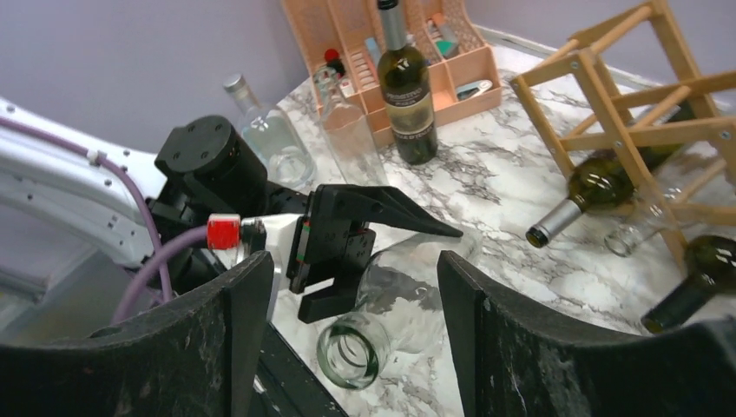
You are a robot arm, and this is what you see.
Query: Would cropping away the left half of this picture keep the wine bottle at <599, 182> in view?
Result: yes
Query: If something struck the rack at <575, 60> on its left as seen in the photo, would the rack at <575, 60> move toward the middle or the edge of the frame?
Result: the edge
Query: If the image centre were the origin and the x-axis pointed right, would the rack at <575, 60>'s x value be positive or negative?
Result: positive
